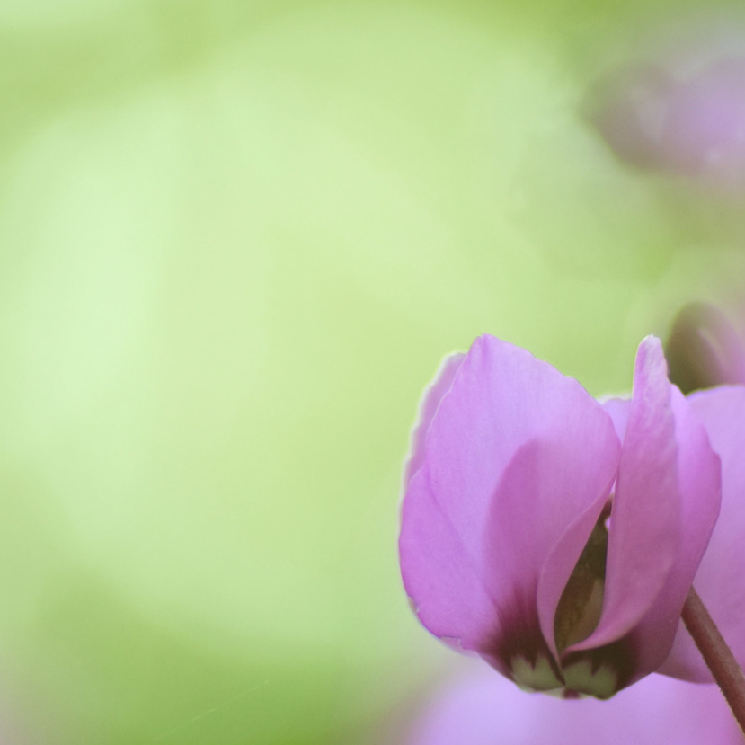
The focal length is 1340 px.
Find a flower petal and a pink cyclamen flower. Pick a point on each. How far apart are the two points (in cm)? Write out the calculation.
Flower petal: pixel (656, 519), depth ~ 6.3 cm
Pink cyclamen flower: pixel (601, 519), depth ~ 7.2 cm
Difference in the image plane ~ 0.2 cm
Depth difference = 7.2 - 6.3 = 0.9 cm
Total distance = sqrt(difference in the image plane**2 + depth difference**2) = sqrt(0.2**2 + 0.9**2) = 0.9 cm
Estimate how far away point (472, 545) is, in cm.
6.9
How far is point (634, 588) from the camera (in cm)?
6.4
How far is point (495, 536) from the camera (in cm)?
6.8
